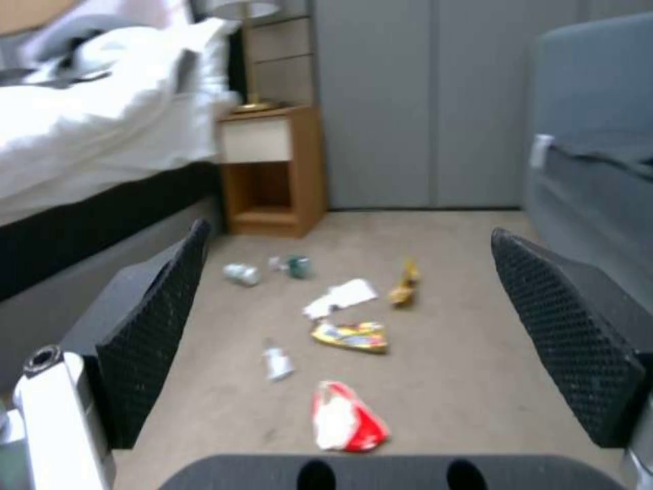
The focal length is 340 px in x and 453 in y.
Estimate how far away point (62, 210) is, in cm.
88.7
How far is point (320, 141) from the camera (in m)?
1.637
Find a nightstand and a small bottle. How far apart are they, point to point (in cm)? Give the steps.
Nightstand: pixel (279, 152), depth ≈ 139.2 cm
Small bottle: pixel (243, 274), depth ≈ 115.4 cm
Difference across the image ≈ 37.8 cm
Depth difference = 139.2 - 115.4 = 23.8 cm
Distance = √(difference across the image² + depth difference²) = √(37.8² + 23.8²) = 44.7 cm
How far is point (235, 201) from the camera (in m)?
1.600
